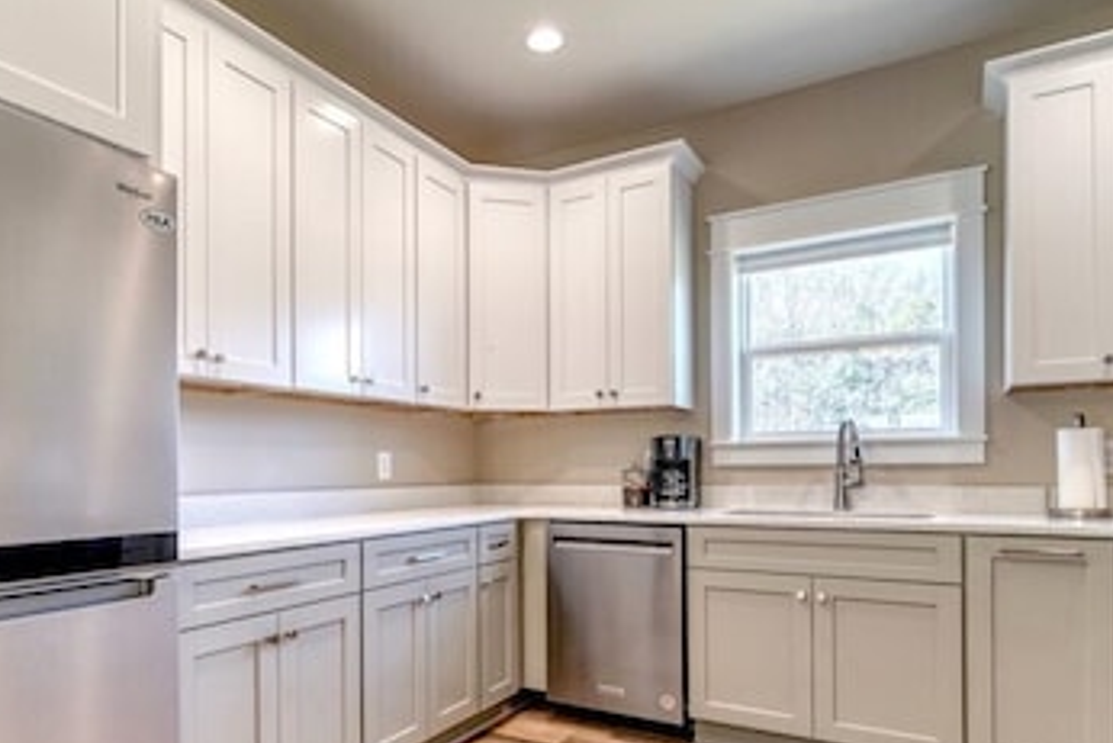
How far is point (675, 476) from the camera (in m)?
3.504
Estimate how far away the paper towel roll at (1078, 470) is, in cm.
263.1
